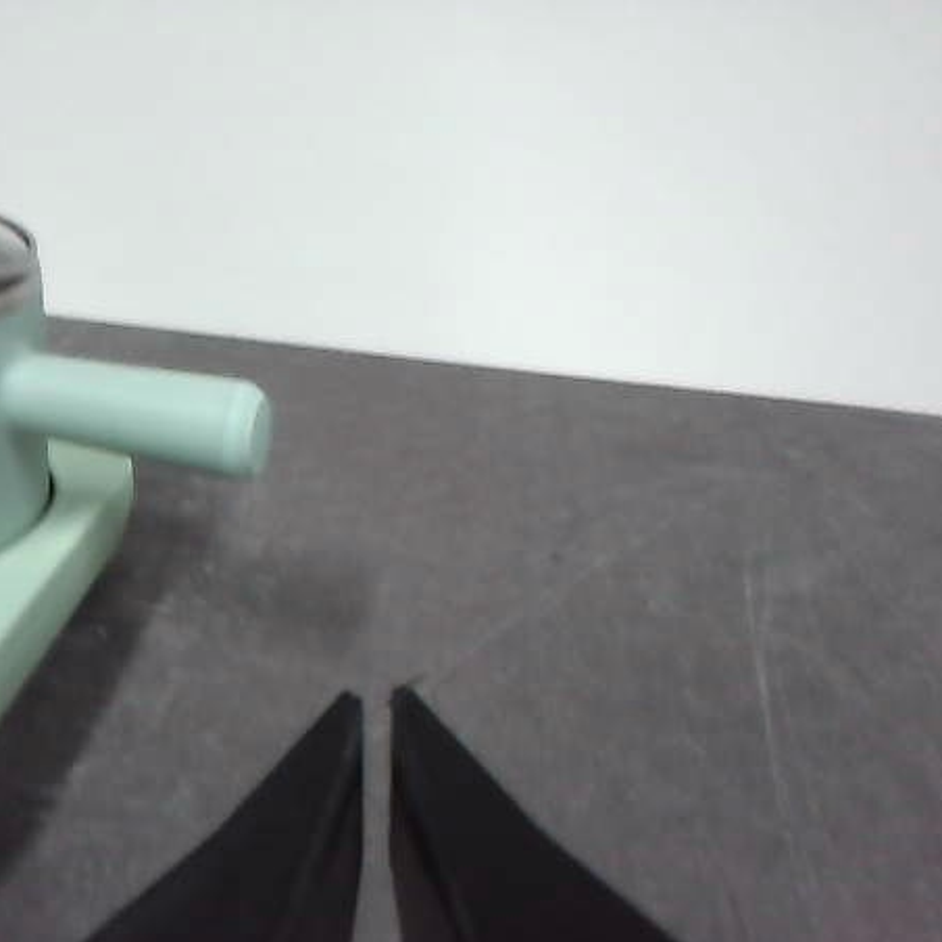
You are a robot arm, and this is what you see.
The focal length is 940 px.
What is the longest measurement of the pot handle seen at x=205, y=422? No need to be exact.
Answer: 8 cm.
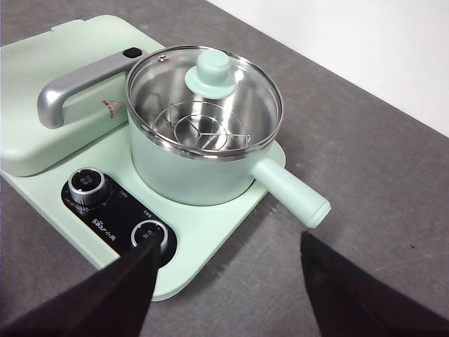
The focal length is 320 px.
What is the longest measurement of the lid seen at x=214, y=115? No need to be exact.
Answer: 15 cm.
